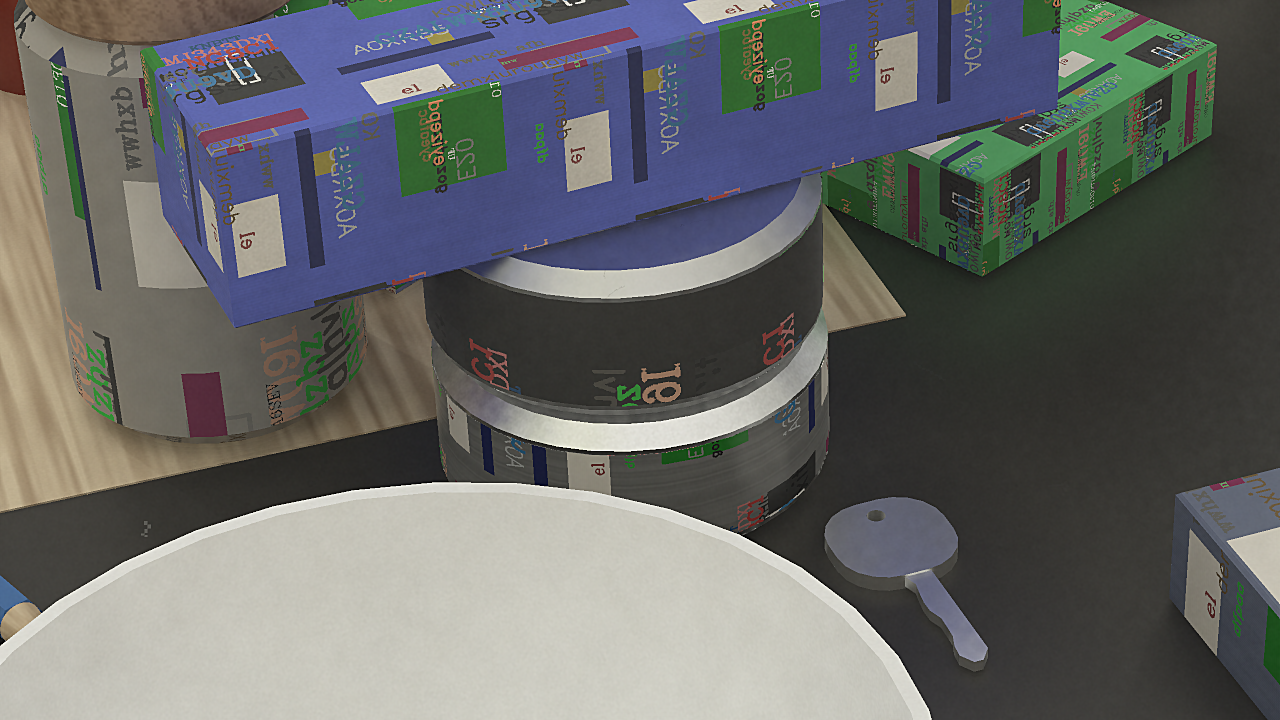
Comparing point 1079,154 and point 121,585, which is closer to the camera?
point 121,585

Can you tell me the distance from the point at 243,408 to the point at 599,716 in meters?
0.153

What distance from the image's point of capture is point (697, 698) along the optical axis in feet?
1.959

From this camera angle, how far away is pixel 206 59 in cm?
65.4

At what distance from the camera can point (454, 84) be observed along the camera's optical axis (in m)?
0.642

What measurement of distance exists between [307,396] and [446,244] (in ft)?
0.296

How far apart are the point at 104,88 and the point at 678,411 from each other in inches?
5.34

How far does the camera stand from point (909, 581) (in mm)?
681

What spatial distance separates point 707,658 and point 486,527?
1.85 inches

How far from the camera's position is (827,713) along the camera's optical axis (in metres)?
0.574

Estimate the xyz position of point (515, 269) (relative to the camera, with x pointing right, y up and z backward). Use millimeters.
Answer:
(-25, 18, -663)

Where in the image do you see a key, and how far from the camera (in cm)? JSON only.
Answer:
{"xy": [904, 560], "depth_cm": 68.6}

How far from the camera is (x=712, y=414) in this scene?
26.68 inches

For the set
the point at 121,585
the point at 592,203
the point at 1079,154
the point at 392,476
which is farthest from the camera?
the point at 1079,154

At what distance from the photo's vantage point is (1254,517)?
0.653 m

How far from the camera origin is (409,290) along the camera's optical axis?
78.6 centimetres

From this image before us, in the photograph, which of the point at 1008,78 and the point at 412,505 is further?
the point at 1008,78

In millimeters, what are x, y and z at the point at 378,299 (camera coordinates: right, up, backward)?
(-62, 14, -783)
